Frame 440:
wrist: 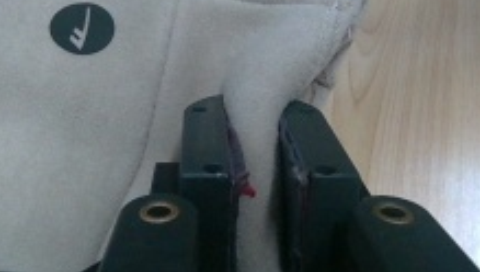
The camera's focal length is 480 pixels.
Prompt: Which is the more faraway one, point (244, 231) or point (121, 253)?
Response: The farther one is point (244, 231).

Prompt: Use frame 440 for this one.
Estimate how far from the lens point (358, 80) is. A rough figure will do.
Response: 10 in, roughly.

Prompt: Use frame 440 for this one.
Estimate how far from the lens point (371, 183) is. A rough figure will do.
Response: Approximately 9 in.

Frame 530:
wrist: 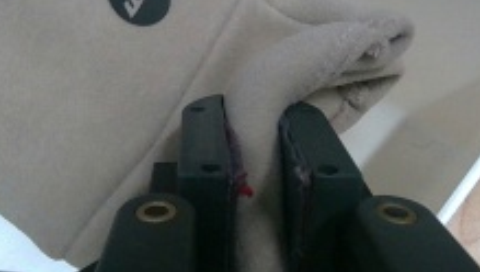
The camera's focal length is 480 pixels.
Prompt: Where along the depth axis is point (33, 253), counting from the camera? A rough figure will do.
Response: Approximately 8 in.

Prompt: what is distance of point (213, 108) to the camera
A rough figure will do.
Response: Point (213, 108) sits about 4 in away.

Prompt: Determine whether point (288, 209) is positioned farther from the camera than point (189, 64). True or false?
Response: False.

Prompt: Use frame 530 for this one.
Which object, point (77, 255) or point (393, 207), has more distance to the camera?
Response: Point (77, 255) is the farther one.

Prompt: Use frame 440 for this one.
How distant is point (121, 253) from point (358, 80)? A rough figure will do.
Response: Best guess: 9 in.

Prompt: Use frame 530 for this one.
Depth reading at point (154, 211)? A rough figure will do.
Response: The camera is 3 in from point (154, 211).

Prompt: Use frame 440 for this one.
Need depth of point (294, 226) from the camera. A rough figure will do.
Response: Depth: 3 in.

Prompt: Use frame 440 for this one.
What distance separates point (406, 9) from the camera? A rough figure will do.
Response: Looks like 11 in.

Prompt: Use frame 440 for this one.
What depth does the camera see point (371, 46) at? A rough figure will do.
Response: That's 11 in.

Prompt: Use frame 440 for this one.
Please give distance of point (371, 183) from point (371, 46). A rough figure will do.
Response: ~3 in

